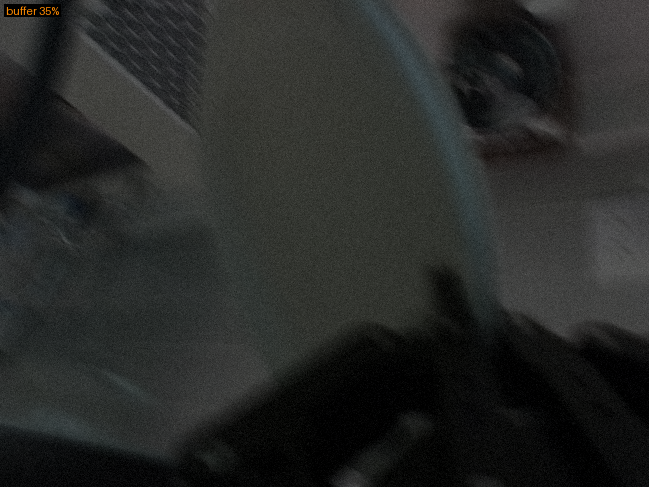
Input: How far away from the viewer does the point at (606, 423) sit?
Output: approximately 80 mm
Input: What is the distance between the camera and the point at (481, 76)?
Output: approximately 554 mm
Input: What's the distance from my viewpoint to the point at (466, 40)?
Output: approximately 561 mm
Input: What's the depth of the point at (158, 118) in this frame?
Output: approximately 1066 mm
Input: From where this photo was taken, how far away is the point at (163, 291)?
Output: approximately 1061 mm
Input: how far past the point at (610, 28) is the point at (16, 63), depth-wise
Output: approximately 410 mm
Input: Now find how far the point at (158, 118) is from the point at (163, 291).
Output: approximately 359 mm
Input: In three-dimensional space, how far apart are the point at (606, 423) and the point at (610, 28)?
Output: approximately 710 mm
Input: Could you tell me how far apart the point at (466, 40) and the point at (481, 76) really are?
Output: approximately 47 mm
